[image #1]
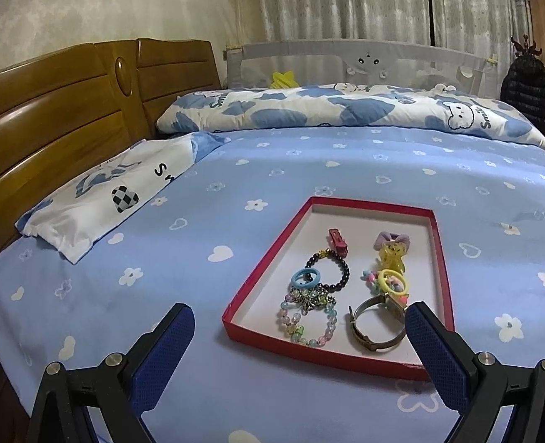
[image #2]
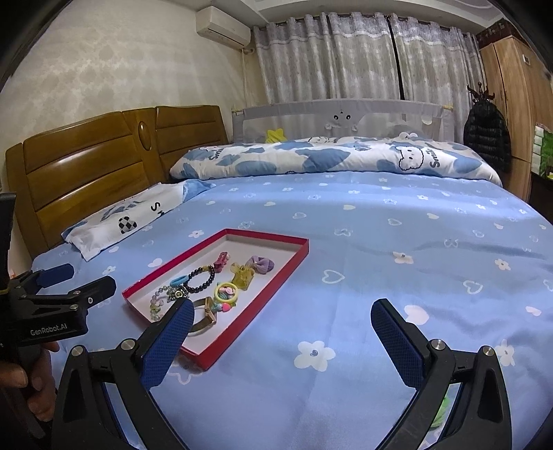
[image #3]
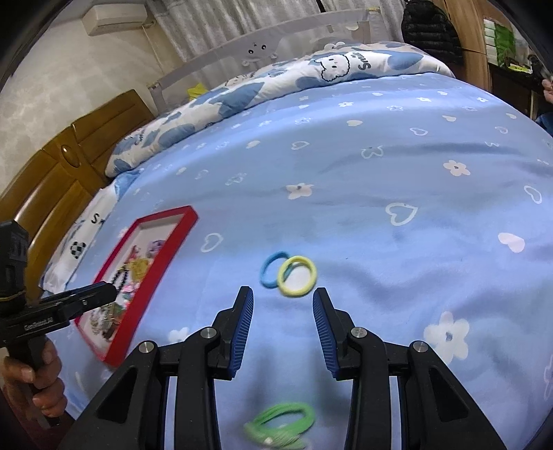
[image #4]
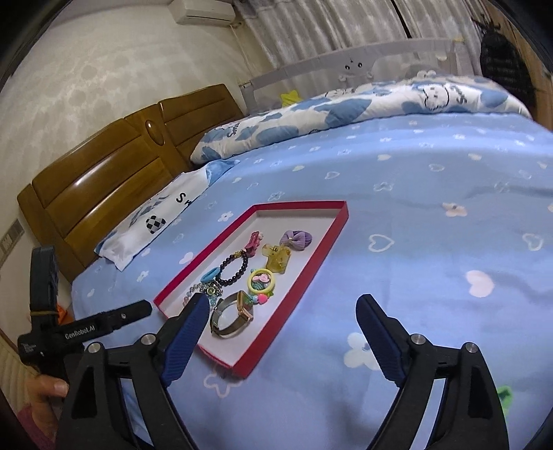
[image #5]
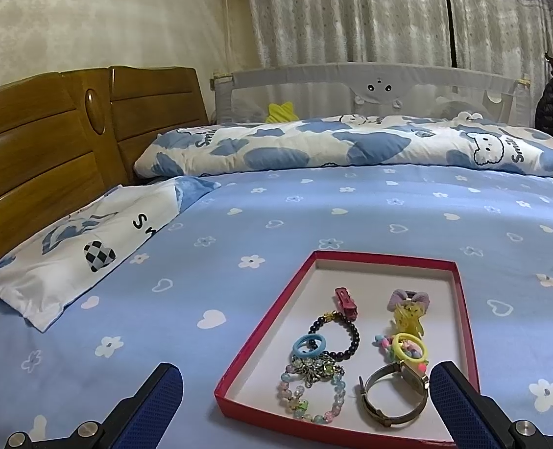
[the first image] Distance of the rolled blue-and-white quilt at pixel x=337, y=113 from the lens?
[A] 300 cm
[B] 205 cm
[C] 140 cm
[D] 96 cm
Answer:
D
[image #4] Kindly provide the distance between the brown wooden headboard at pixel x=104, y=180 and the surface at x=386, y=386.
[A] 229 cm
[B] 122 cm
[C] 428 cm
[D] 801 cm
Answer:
B
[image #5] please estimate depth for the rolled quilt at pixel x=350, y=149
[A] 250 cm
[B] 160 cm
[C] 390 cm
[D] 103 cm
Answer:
D
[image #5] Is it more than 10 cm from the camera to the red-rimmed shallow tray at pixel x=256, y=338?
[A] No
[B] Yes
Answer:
B
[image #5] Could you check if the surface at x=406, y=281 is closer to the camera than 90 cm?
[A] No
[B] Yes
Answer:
B
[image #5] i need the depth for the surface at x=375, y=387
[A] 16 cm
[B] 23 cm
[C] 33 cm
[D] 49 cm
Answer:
B
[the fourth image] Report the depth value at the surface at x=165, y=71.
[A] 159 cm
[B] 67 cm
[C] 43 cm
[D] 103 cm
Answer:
D
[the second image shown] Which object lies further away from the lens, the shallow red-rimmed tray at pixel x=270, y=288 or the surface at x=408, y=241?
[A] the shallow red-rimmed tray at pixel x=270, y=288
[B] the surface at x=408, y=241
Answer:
B
